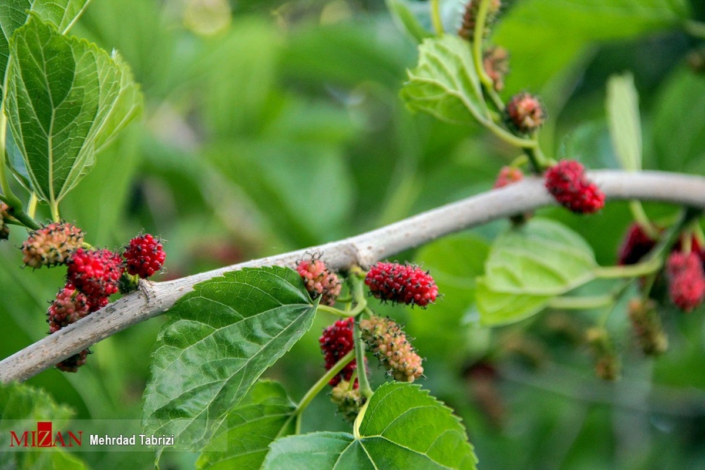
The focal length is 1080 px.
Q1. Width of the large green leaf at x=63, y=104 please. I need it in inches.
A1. 1.8 in

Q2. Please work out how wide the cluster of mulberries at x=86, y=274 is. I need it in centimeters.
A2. 3.6 cm

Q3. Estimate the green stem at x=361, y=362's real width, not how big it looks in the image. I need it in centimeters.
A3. 0.2 cm

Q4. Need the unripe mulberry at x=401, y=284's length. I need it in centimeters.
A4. 2.2 cm

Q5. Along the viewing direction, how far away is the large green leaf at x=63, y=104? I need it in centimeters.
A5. 31.0 cm

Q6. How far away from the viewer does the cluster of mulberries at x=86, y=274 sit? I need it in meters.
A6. 0.297 m

